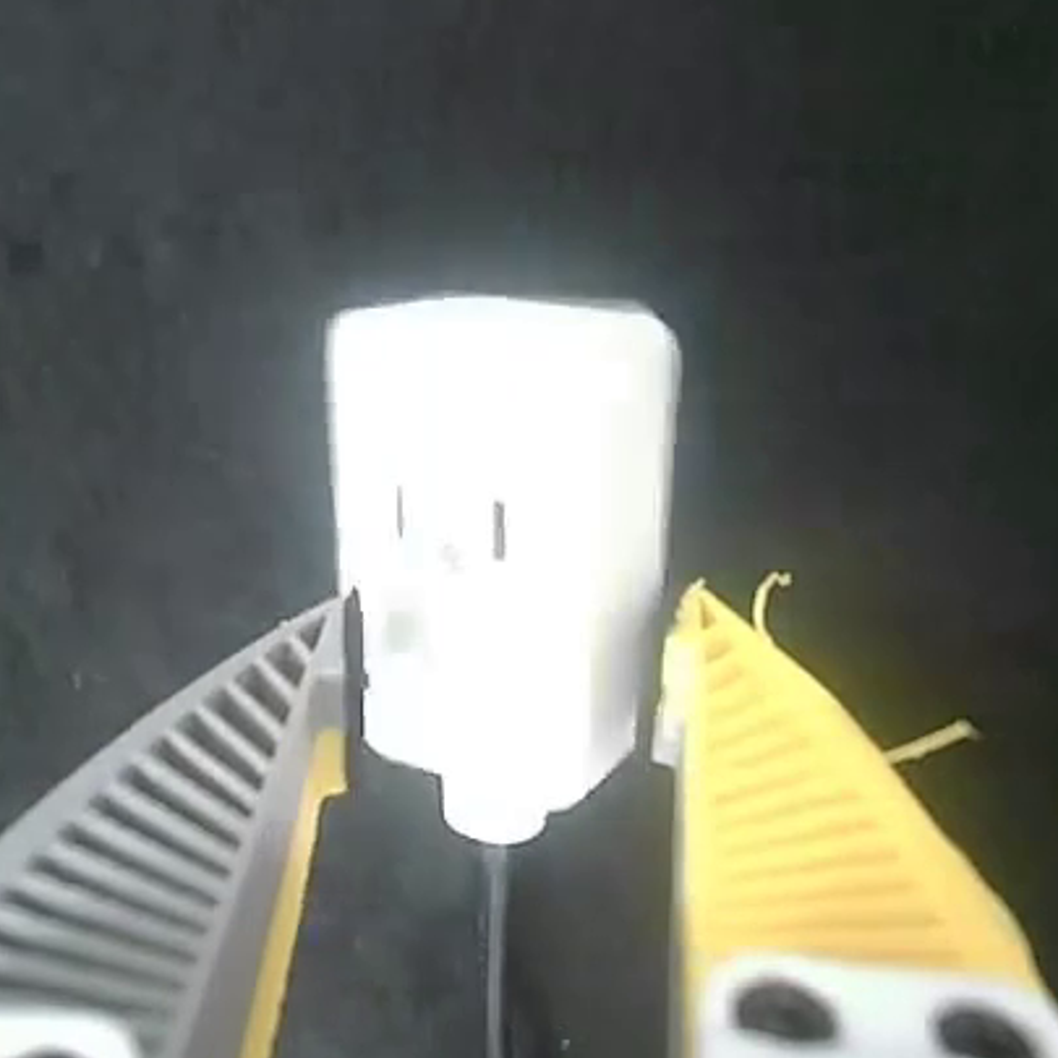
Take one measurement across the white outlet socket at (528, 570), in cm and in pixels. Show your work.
True size ~ 3.5 cm
Edge pixels: (338, 570), (662, 570)
Size in the image = 662 - 338 = 324 px
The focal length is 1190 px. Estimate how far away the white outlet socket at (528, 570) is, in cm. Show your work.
Depth = focal length * true size / size in the image = 1190 * 3.5 / 324 = 12.9 cm
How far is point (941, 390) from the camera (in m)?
0.137
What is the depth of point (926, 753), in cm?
14.7
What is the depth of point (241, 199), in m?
0.134
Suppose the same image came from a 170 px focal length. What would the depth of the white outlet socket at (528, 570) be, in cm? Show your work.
Depth = focal length * true size / size in the image = 170 * 3.5 / 324 = 1.8 cm
